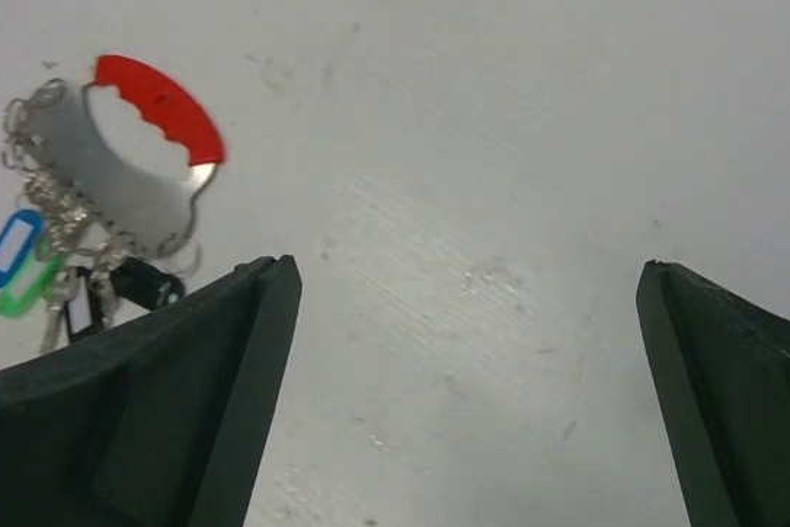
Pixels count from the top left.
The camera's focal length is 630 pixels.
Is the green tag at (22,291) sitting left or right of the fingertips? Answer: left
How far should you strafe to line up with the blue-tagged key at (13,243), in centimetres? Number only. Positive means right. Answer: -27.0
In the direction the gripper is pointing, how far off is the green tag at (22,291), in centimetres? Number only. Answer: 10.6
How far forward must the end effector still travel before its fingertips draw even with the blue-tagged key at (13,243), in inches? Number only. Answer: 5.2
